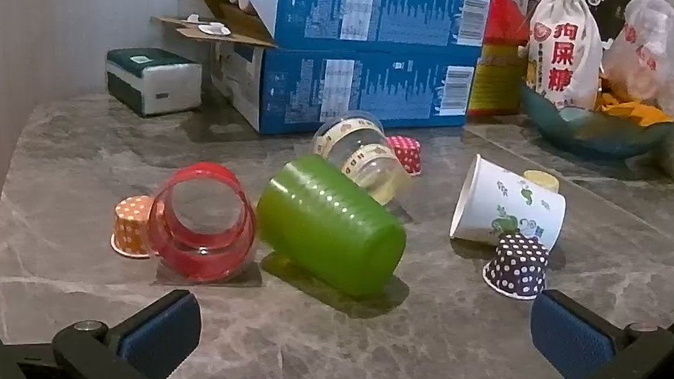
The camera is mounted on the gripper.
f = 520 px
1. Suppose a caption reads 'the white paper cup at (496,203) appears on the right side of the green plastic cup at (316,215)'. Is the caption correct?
yes
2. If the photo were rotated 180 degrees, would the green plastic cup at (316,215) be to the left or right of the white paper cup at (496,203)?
right
